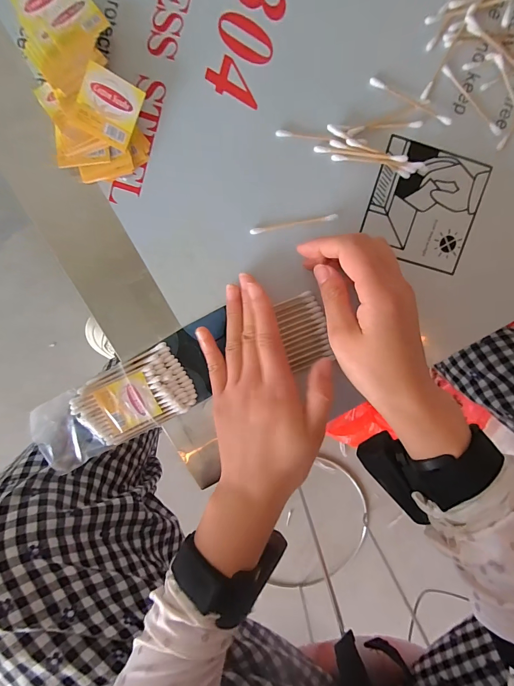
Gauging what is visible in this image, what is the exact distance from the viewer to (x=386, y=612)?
722 mm

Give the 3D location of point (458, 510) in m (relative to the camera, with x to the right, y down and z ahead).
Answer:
(0.125, 0.104, 0.204)

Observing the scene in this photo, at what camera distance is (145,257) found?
0.264m

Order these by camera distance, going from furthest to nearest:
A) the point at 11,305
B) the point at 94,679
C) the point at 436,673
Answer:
1. the point at 11,305
2. the point at 436,673
3. the point at 94,679

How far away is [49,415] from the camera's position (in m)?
0.267

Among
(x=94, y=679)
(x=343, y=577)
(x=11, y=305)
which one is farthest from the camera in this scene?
(x=343, y=577)

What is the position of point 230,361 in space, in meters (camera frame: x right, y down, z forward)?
(-0.021, 0.015, 0.258)

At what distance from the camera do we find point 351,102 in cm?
25.5

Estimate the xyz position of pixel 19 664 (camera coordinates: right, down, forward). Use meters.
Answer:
(-0.171, 0.230, 0.234)

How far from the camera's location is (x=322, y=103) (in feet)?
0.835

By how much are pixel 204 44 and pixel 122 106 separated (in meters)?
0.081

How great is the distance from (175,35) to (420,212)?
0.768ft

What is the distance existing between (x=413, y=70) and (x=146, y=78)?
206 millimetres

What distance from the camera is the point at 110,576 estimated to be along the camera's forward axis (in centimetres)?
27.6

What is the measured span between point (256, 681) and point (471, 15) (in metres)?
0.558

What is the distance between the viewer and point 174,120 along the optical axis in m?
0.254

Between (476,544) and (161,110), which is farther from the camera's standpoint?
(161,110)

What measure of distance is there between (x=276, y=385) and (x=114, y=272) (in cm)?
16.0

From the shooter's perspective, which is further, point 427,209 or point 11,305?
point 11,305

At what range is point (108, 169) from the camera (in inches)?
9.89

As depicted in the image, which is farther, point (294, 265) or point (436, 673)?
point (436, 673)

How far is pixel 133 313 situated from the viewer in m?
0.271

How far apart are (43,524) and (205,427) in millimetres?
154
